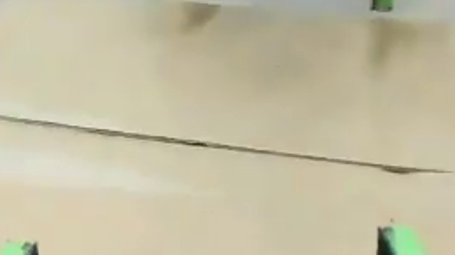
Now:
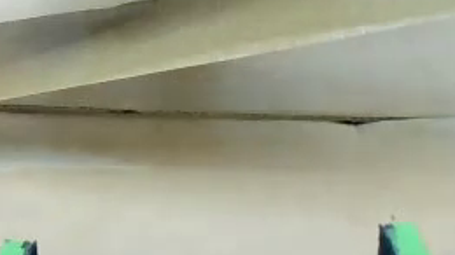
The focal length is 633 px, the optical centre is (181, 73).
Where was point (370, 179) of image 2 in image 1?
[408, 213]
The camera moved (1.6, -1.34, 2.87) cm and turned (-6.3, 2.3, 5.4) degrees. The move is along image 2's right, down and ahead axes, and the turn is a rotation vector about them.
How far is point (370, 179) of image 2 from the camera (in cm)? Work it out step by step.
Same point in image 1: (408, 213)
Lens distortion: too large to triangulate
Estimated depth ≈ 18.0 cm
